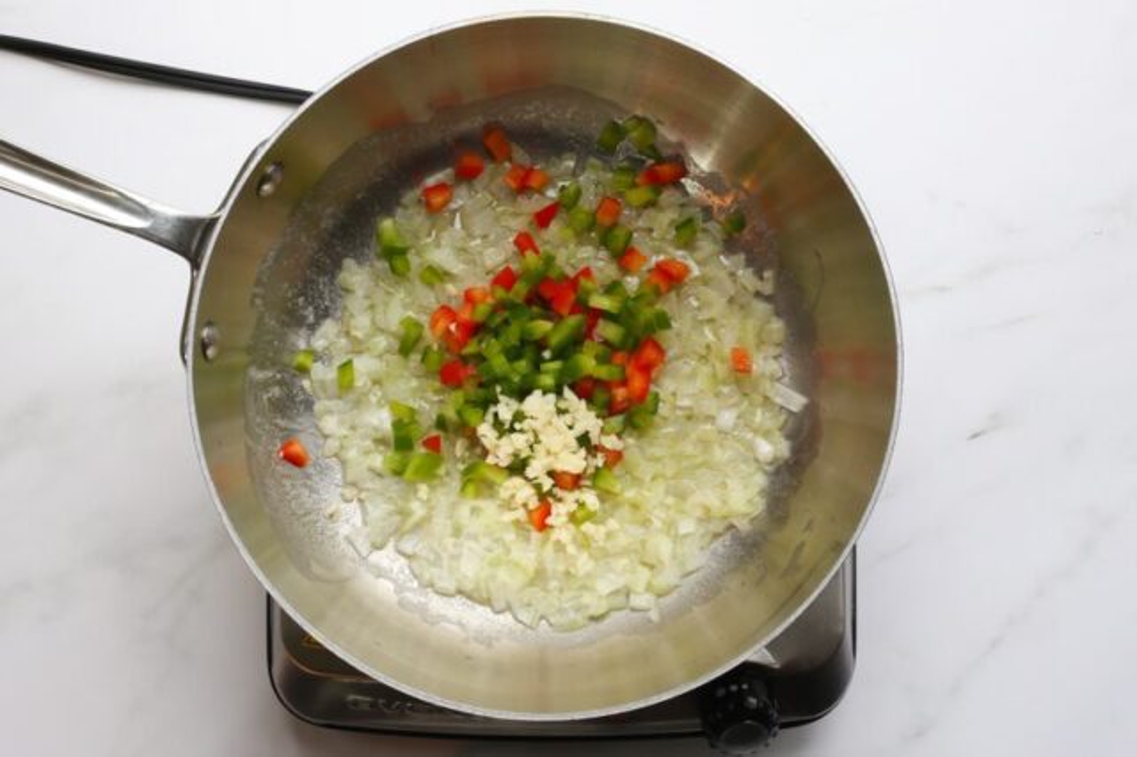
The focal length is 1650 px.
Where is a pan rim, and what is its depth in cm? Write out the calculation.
Location: (464, 704)
Edge pixels: (235, 182), (837, 565)
Span in the image = √((837 − 235)² + (565 − 182)²) = 714 px
True span ≈ 27.0 cm
Distance from the camera = focal length × true span ÷ span in the image = 1650 × 27.0 ÷ 714 = 62.4 cm
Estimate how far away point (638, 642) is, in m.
0.674
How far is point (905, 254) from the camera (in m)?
0.712
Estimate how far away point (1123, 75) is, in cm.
72.7
